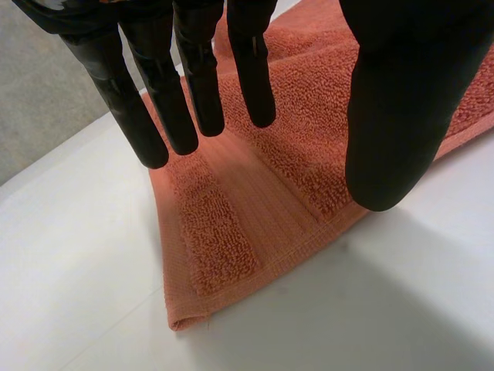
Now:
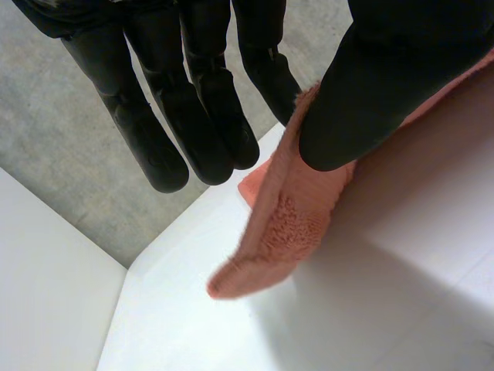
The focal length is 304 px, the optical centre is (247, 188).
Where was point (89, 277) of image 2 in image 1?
out of view
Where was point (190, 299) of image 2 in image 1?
[53, 217]
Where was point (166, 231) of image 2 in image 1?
[42, 159]
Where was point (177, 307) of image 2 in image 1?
[37, 226]
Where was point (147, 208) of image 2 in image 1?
[18, 129]
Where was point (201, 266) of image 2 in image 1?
[73, 187]
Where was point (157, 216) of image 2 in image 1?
[31, 140]
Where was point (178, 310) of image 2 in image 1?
[38, 228]
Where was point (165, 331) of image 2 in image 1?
[18, 249]
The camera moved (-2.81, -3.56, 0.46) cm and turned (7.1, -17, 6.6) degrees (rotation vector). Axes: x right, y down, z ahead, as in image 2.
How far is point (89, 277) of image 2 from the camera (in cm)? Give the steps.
In image 1: out of view, so can't triangulate
Depth by eye: about 51.5 cm
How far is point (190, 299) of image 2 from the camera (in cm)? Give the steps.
In image 1: (53, 217)
Lens distortion: small
Without the rotation = (53, 217) rotated by (-7.1, 17, -6.6) degrees = (166, 265)
Parallax in y = 265 - 299 = -34 px
Pixels from centre = 265 - 188 = 77 px
Depth = (focal length * move down - pixels from centre * move ahead) / parallax = (304 * (-3.56) - 77 * 0.46) / (-34) = (-1082.24 - 35.42) / (-34) = -1117.66 / (-34) = 32.9 cm
